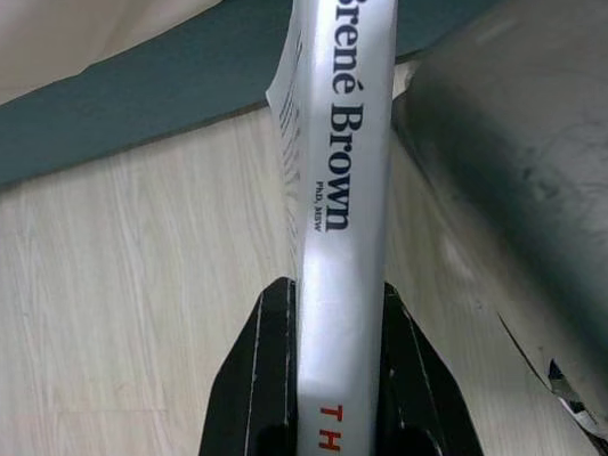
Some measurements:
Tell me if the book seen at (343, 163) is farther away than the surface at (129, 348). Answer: nope
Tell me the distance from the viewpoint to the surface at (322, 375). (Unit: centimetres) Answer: I'd say 6.8 centimetres.
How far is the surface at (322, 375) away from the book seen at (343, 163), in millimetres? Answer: approx 31 millimetres
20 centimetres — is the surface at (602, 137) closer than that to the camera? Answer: yep
